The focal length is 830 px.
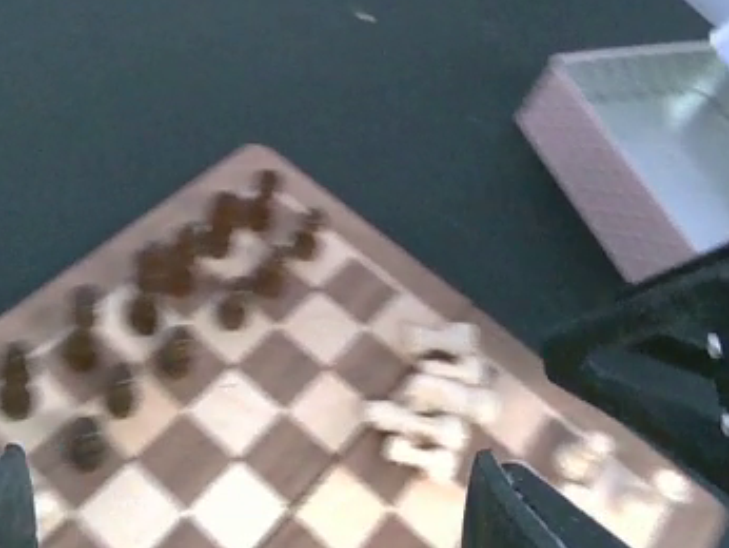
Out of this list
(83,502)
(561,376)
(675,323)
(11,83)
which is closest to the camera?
(675,323)

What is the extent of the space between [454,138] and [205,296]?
0.736ft

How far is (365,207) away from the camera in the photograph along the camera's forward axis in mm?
474

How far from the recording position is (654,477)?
0.397 m

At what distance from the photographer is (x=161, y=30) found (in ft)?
1.670

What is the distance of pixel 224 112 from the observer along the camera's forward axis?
48.4 centimetres

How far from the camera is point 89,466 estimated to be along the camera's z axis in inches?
12.24

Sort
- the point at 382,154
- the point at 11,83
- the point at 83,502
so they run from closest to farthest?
1. the point at 83,502
2. the point at 11,83
3. the point at 382,154

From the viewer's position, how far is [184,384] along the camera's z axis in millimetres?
347

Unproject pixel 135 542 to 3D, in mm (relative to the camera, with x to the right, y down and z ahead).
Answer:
(-85, 100, 304)

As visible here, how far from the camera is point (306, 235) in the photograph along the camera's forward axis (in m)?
0.395

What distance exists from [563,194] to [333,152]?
0.148 metres

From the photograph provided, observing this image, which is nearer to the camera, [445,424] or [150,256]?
[150,256]

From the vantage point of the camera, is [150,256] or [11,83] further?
[11,83]

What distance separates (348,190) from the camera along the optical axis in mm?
478

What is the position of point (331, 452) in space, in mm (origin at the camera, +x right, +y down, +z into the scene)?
(-15, 74, 352)

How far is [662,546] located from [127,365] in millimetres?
240

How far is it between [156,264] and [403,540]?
0.483 feet

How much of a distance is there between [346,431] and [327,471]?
2.0 cm

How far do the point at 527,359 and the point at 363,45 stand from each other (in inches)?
10.19

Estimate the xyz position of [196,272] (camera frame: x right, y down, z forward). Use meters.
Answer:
(-0.079, -0.001, 0.382)

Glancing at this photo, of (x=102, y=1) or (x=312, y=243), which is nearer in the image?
(x=312, y=243)

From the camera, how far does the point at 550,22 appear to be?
2.137 ft
